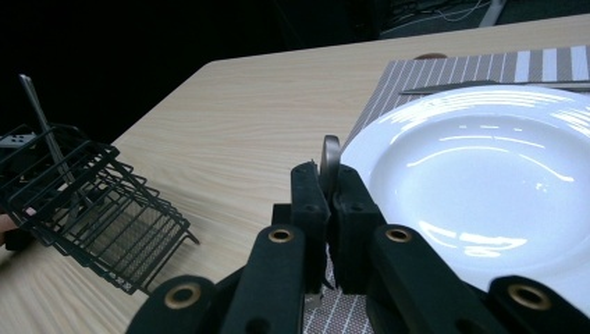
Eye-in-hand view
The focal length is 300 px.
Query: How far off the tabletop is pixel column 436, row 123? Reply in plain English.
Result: Its height is 1.0 inches.
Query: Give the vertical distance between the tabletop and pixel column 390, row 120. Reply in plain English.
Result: Its height is 1.4 inches.
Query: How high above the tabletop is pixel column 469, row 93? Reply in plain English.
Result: It's 1.4 inches up.
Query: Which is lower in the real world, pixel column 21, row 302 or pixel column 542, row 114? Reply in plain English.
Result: It's pixel column 21, row 302.
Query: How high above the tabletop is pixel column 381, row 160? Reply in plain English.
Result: Its height is 1.0 inches.
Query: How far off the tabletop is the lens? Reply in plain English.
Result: It's 8.6 inches up.
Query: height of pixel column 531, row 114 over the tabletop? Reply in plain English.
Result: It's 1.1 inches up.
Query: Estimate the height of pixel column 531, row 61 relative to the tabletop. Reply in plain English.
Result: It's 0.0 inches up.
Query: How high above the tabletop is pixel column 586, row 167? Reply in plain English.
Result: It's 0.7 inches up.
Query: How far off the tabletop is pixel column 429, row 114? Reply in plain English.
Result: It's 1.3 inches up.
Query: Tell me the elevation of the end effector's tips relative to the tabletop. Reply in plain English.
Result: The drop is 5.5 inches.
